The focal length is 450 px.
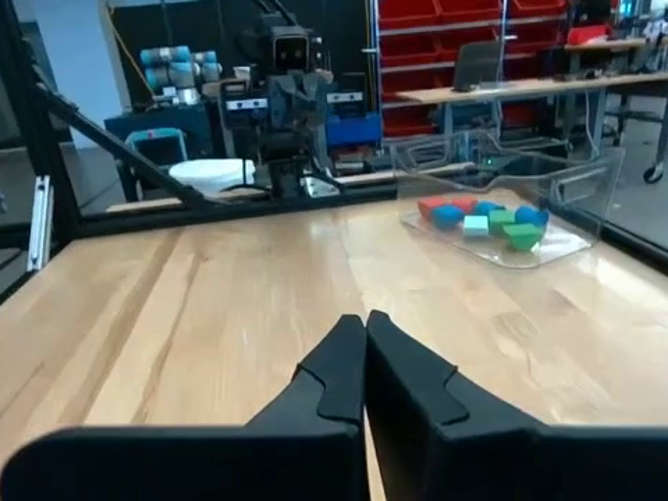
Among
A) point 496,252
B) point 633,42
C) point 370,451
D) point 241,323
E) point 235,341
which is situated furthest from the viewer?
point 633,42

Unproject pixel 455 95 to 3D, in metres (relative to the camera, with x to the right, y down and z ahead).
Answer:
(0.811, -1.036, 3.023)

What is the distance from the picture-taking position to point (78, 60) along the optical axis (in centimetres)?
411.3

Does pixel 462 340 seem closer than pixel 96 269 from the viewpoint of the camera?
Yes

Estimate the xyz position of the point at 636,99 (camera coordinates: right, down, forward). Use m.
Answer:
(2.525, -1.261, 3.794)

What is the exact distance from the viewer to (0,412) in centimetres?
34.7

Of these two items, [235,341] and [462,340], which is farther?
[235,341]

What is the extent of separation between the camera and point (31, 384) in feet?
1.237

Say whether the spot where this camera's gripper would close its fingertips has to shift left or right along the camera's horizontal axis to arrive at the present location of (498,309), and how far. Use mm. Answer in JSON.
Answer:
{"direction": "right", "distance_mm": 148}

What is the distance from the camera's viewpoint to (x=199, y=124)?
2534mm

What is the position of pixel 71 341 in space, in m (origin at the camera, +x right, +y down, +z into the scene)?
(-0.260, 0.090, 0.434)

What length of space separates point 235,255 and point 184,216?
184 millimetres

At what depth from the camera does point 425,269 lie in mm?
515

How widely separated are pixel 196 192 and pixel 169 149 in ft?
6.521

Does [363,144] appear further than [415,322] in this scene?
Yes

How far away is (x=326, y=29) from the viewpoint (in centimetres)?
381.0

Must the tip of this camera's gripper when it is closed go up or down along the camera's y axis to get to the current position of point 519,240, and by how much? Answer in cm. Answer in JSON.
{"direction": "up", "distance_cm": 3.1}

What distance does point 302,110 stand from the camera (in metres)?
0.518

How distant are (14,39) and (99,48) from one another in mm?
4237

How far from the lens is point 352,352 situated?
0.082 metres

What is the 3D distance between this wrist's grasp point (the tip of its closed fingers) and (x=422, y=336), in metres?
0.301

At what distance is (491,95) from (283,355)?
9.830 feet

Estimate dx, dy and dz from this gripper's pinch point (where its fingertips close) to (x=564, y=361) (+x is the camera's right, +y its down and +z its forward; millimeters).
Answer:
(171, 67, 242)

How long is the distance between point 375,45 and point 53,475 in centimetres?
422.3

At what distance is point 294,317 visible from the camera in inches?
17.48

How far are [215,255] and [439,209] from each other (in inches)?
12.29

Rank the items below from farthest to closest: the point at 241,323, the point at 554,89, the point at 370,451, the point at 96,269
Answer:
the point at 554,89, the point at 96,269, the point at 241,323, the point at 370,451
